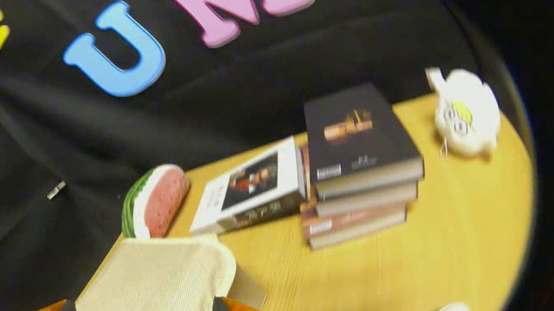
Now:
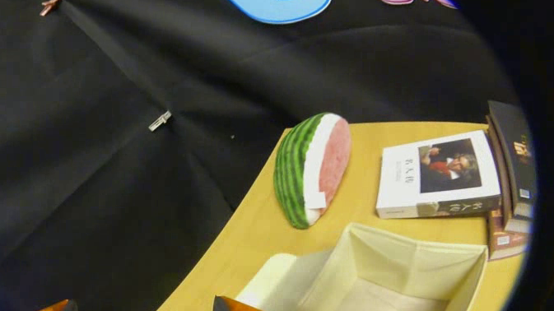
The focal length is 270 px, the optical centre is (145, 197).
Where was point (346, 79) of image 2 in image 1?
[189, 133]
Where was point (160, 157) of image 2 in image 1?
[58, 219]
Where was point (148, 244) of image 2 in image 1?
[56, 292]
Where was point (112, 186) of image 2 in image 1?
[19, 244]
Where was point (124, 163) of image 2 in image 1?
[28, 225]
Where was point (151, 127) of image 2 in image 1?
[49, 196]
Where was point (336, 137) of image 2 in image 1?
[161, 183]
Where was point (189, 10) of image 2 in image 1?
[67, 91]
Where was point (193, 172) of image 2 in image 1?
[89, 229]
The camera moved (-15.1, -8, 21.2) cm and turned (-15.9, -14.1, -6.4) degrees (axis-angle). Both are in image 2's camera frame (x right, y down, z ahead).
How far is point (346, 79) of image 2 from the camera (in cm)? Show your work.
Match in image 1: (189, 133)
Lens distortion: too large to triangulate
Depth by eye ≈ 50.6 cm
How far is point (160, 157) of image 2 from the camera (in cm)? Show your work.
Match in image 1: (58, 219)
Lens distortion: too large to triangulate
Depth by eye ≈ 105.9 cm
